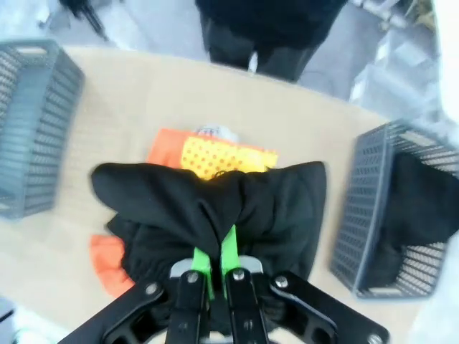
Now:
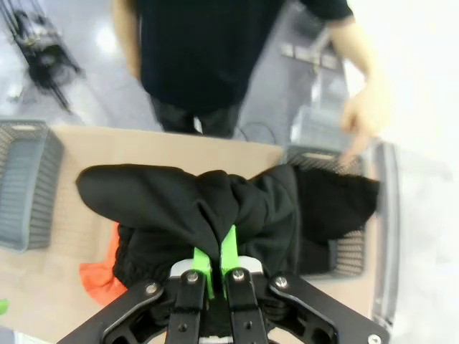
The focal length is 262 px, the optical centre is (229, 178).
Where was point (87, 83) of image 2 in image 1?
[126, 6]
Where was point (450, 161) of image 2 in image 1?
out of view
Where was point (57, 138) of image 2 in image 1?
[73, 64]
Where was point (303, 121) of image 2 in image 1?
[367, 81]
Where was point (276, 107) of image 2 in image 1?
[338, 59]
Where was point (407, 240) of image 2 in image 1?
hidden
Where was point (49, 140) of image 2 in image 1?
[61, 67]
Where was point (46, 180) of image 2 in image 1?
[53, 121]
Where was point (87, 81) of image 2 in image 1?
[126, 3]
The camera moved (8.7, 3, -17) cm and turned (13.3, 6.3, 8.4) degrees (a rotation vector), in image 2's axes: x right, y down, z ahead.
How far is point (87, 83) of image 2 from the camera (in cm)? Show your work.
Match in image 1: (126, 6)
Lens distortion: too large to triangulate
Estimated depth ≈ 155.1 cm
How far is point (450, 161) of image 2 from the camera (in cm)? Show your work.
Match in image 1: out of view, so can't triangulate
Estimated depth ≈ 123.5 cm
